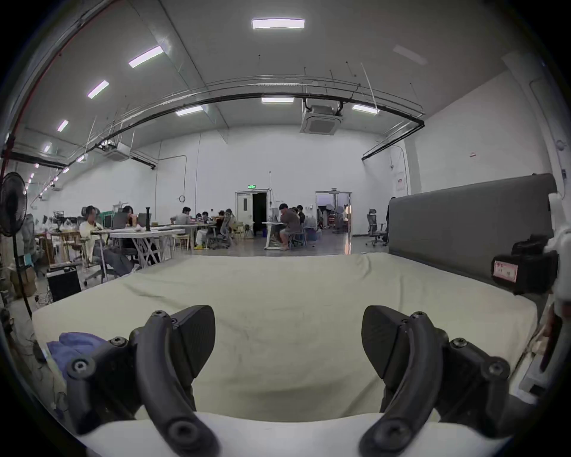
Prompt: Is the spot at pixel column 295, row 154 more in the foreground than the spot at pixel column 306, row 114?
Response: no

Prompt: For this image, determine the depth of the spot at pixel column 203, row 108.
Response: about 14.1 ft

Prompt: the spot at pixel column 372, row 149 further from lens than the spot at pixel column 229, row 255
Response: yes

Prompt: What's the front-to-back distance from the spot at pixel column 425, row 219 to the spot at pixel column 286, row 113, relative to the camera?
Response: about 17.0 ft

Prompt: distance from the spot at pixel column 306, row 114 to the spot at pixel column 372, row 149?
Response: about 18.2 ft

